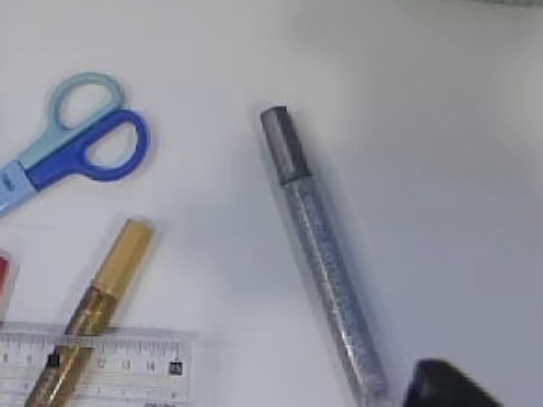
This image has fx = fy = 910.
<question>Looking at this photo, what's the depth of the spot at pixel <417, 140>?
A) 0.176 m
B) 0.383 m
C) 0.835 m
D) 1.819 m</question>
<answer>B</answer>
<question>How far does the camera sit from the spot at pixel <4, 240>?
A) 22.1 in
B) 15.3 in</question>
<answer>B</answer>
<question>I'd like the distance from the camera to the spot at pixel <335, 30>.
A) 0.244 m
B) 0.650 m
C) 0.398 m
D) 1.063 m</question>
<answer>C</answer>
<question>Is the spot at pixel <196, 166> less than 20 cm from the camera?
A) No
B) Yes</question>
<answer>A</answer>
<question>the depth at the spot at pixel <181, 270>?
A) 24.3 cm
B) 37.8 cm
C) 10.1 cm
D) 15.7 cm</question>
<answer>B</answer>
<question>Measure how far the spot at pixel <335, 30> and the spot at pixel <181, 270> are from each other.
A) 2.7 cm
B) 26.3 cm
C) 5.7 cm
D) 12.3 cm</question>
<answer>D</answer>
